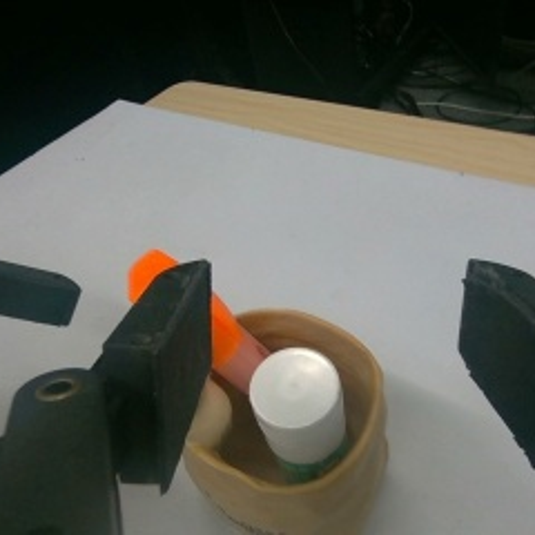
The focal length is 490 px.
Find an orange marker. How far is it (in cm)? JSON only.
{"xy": [226, 344], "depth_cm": 16.0}
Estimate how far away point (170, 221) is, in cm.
37.2
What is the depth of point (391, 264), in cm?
30.3
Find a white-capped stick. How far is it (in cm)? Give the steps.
Location: (297, 400)
Edges: (281, 351), (319, 464)
Apparent span = sqrt((319 - 281)^2 + (464 - 351)^2) = 119 px
Actual span: about 3.4 cm
Distance from the camera = focal length * actual span / apparent span = 490 * 3.4 / 119 = 14.0 cm
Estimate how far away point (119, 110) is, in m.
0.53
